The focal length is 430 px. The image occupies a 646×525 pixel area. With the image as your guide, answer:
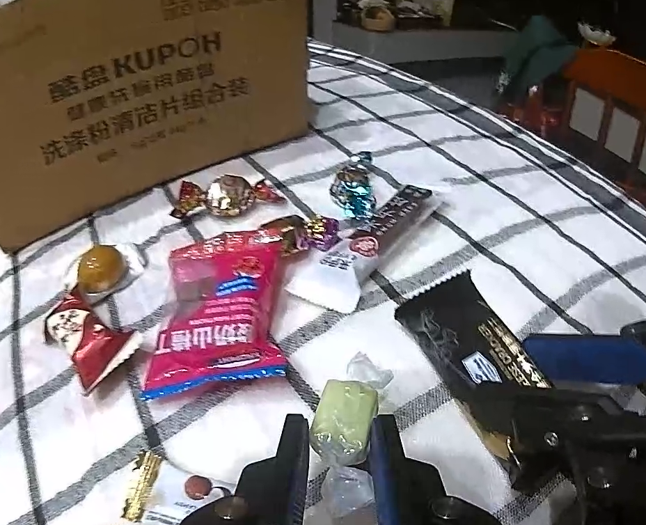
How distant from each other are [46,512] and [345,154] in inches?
10.64

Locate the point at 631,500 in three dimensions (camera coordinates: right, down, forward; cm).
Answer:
(6.1, 4.4, 5.8)

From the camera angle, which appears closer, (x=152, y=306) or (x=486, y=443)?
(x=486, y=443)

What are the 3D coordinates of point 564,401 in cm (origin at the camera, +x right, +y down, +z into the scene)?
(7.1, 3.9, 10.5)

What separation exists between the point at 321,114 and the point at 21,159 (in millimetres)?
234

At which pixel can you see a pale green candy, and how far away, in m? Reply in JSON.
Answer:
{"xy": [344, 418], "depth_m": 0.118}

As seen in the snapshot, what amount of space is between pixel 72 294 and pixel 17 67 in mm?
128

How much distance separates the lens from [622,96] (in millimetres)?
435

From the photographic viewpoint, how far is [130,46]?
200mm

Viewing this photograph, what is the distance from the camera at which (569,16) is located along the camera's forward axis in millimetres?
2819

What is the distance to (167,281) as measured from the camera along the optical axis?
0.670ft

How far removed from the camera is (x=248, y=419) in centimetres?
15.0

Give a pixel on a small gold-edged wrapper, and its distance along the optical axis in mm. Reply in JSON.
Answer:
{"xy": [163, 489], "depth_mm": 122}

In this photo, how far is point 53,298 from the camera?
19.8cm

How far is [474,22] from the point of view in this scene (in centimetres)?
247.3

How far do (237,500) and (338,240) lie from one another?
0.158 meters

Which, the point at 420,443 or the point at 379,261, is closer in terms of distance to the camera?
the point at 420,443

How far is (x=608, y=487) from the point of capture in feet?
0.215

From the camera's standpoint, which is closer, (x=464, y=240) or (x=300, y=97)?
(x=464, y=240)

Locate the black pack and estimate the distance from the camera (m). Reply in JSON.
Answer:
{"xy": [448, 326], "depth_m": 0.167}
